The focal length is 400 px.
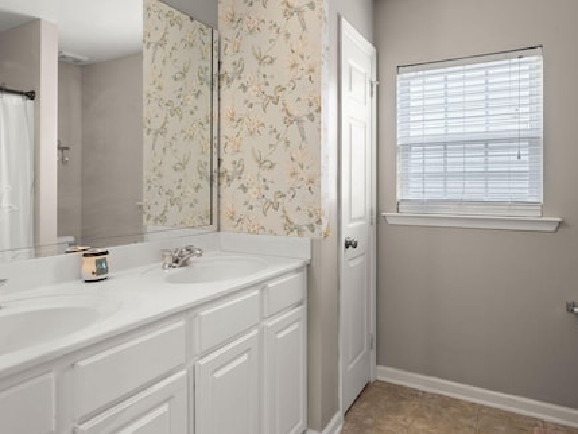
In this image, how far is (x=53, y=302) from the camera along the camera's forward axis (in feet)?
4.17

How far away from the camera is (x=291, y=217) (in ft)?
6.50

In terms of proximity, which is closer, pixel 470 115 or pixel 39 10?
pixel 39 10

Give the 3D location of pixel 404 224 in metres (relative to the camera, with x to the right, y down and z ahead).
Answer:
(0.73, 0.04, 2.52)

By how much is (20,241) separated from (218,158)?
3.35 ft

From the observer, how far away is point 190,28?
2002 mm

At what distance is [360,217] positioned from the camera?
93.1 inches

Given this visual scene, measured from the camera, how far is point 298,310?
1901mm

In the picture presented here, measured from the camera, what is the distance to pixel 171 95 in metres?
2.01

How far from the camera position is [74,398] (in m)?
0.98

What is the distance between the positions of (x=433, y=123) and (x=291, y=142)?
1.00m

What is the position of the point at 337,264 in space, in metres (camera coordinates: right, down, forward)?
(0.25, 0.25, 2.10)

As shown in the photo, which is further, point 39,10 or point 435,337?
point 435,337

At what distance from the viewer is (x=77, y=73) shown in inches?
61.5

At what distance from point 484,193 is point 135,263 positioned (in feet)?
6.25

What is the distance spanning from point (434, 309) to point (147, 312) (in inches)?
73.3

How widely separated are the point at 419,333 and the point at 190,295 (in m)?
1.72

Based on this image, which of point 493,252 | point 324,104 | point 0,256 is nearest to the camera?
point 0,256

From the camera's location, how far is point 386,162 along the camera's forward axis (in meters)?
2.57

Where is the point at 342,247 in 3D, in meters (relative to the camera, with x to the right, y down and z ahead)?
(0.29, 0.16, 2.12)

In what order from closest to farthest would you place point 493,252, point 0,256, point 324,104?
point 0,256 < point 324,104 < point 493,252

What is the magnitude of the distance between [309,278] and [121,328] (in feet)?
3.44

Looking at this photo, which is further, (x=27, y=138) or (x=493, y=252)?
(x=493, y=252)
